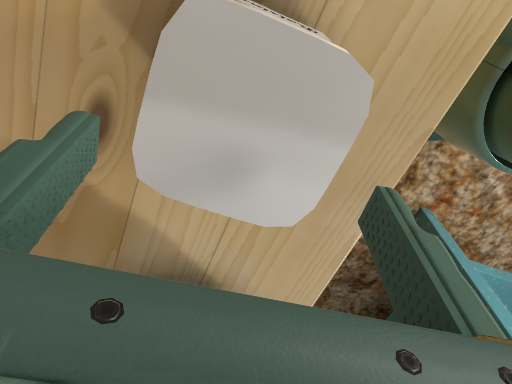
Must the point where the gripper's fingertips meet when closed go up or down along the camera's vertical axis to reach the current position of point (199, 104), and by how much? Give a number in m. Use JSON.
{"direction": "up", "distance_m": 0.035}

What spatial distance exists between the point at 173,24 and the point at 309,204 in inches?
4.56

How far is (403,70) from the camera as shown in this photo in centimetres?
29.7

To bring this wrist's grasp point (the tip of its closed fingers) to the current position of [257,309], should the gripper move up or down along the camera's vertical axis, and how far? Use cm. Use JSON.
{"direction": "down", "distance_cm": 2.8}

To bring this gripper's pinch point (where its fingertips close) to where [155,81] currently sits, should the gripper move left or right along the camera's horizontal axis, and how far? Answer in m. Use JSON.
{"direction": "left", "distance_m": 0.041}

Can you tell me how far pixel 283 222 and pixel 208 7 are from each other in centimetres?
12.0

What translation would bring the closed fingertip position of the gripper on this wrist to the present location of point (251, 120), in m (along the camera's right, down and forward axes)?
(0.004, -0.028, 0.034)

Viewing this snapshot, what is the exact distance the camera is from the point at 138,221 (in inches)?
14.50

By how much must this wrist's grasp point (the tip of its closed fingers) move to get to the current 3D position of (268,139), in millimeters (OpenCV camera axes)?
(13, -19, 40)

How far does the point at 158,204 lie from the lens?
14.10 inches

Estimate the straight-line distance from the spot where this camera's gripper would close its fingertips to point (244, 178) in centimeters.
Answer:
5.2

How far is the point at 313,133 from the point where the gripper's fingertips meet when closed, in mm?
57

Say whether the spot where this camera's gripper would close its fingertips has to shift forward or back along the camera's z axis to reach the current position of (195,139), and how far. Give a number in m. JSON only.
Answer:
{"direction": "forward", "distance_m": 0.039}

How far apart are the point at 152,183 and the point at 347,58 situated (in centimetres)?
11.8

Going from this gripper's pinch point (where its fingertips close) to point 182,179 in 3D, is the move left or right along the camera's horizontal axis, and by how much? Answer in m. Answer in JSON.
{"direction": "left", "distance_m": 0.034}

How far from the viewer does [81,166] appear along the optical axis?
5.09 inches

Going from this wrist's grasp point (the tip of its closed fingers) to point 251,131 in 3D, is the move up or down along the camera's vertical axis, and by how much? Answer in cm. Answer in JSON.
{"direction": "up", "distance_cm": 2.3}

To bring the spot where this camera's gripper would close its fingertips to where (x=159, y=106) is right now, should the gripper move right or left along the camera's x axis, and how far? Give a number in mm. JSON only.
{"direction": "left", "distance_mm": 40}

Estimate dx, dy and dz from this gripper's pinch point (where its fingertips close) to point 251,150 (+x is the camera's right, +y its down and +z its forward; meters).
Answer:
(0.004, -0.014, 0.043)

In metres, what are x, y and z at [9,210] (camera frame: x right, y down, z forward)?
(-0.056, 0.004, 0.086)
